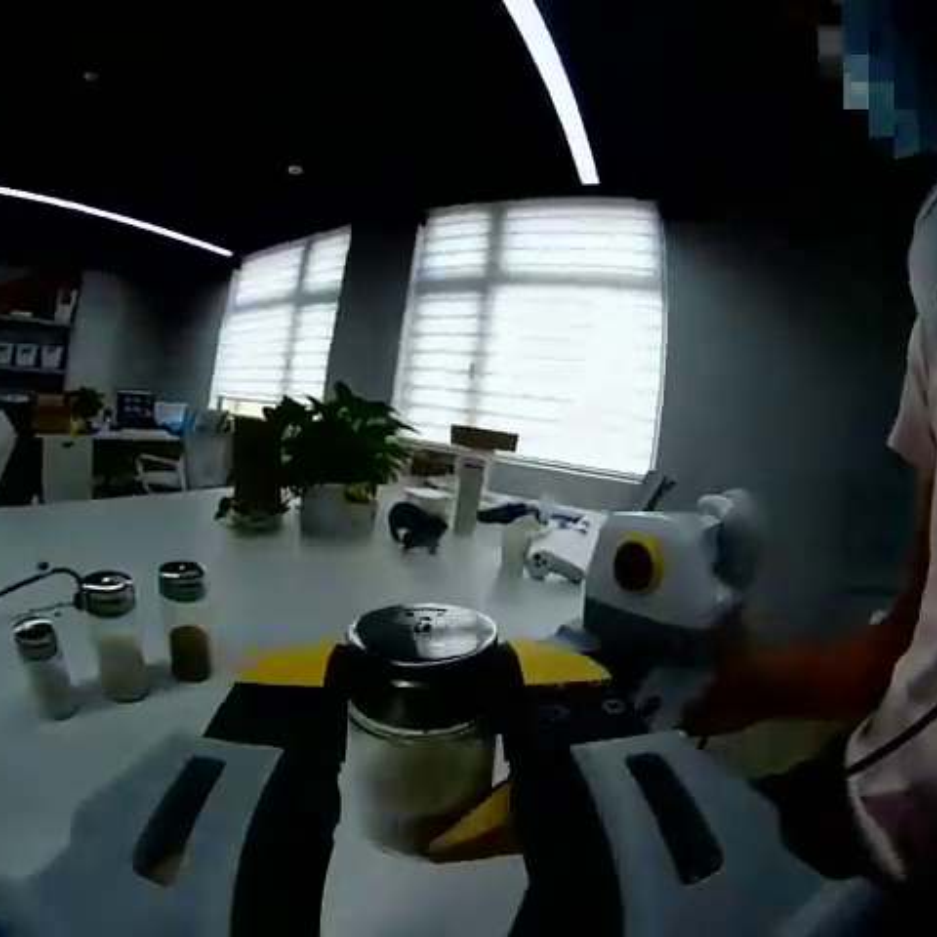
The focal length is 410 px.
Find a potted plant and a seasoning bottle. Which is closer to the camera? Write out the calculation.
Potted plant: pixel (342, 449), depth ≈ 96.3 cm
Seasoning bottle: pixel (108, 590), depth ≈ 26.5 cm
Compare the depths: 26.5 < 96.3
Closer: seasoning bottle
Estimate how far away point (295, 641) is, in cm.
47.7
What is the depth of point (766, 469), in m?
1.644
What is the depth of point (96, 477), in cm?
275.3
